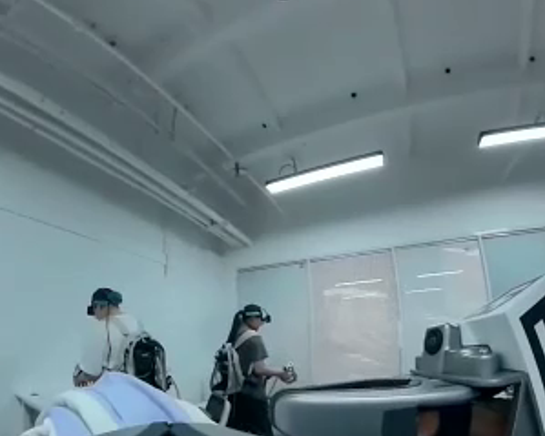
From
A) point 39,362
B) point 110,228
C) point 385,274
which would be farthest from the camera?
point 385,274

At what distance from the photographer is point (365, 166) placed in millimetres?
2858

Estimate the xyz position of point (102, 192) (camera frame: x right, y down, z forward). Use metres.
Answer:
(-1.644, -0.333, 2.445)

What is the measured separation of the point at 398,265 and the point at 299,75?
239.3cm

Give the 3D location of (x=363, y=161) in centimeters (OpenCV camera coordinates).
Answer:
(86.1, -53.7, 279.8)

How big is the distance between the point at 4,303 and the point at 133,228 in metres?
1.613

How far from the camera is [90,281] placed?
199.6cm

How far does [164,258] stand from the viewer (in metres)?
3.090

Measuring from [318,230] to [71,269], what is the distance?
10.309ft

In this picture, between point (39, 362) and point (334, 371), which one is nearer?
point (39, 362)

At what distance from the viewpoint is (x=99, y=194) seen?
2.384 metres

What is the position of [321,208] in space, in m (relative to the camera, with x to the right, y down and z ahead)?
(0.686, -0.132, 4.134)

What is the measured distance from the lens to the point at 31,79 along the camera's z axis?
1.758 meters

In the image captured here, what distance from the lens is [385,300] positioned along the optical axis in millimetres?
3398

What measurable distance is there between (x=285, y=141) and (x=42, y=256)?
2827 mm

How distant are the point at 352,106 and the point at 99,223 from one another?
9.692ft

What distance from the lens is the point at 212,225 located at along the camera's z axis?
350.2 cm

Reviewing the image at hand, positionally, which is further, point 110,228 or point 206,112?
point 206,112

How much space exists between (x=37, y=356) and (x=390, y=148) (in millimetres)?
4488

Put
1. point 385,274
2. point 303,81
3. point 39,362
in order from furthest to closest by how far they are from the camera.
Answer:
point 385,274 → point 303,81 → point 39,362

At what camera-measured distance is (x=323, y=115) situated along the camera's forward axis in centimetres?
333.1

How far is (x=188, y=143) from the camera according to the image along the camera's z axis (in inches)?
135.87

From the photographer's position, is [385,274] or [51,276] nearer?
[51,276]
